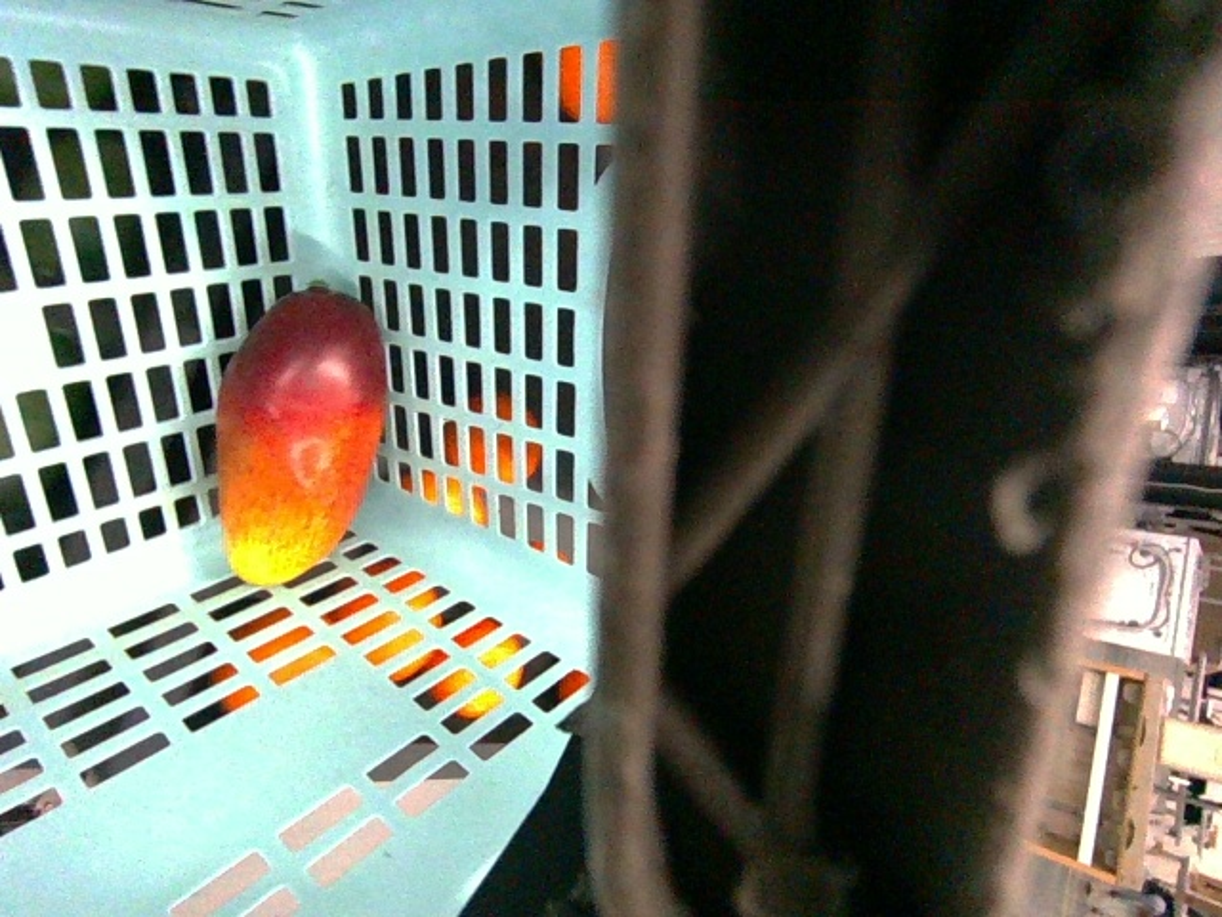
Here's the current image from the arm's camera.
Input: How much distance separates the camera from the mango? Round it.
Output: roughly 28 cm
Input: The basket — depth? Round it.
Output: roughly 25 cm
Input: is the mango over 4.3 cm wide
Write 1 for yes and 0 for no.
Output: 1
